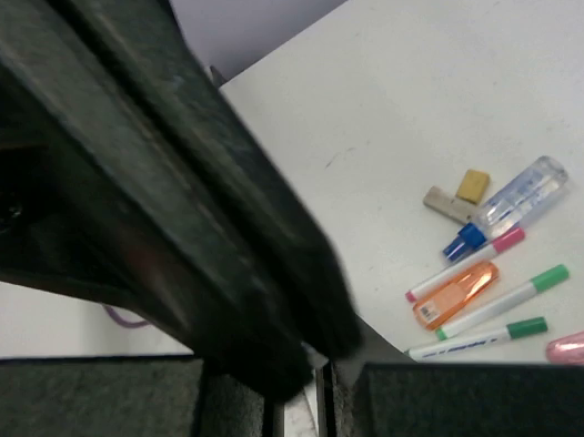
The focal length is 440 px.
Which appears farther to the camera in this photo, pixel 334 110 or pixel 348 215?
pixel 334 110

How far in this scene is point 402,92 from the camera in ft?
1.738

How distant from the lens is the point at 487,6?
52.3cm

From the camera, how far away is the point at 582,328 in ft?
1.117

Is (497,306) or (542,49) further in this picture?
(542,49)

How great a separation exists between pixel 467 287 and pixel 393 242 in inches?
3.63

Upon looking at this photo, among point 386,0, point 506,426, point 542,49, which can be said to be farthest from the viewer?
point 386,0

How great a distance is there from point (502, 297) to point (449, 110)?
225mm

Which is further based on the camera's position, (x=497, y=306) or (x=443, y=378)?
(x=497, y=306)

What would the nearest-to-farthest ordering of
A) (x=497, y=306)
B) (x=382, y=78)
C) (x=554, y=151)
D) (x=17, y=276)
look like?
(x=17, y=276)
(x=497, y=306)
(x=554, y=151)
(x=382, y=78)

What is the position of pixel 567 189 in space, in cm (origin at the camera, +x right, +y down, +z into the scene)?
(25.4, -2.7, 39.1)

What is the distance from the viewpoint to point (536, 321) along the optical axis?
0.352 metres

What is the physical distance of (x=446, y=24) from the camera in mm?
542

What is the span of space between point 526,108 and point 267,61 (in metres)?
0.397

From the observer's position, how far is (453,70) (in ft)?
1.665

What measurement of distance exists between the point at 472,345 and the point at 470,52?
34.0cm

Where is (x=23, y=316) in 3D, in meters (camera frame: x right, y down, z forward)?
(-0.423, 0.155, 0.696)

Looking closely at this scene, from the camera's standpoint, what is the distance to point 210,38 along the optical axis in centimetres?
69.6

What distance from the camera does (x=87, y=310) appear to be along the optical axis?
629 mm

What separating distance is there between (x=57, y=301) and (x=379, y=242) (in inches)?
20.00

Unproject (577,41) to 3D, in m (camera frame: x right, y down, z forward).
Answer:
(0.303, -0.188, 0.447)

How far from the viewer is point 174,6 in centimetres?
64.4
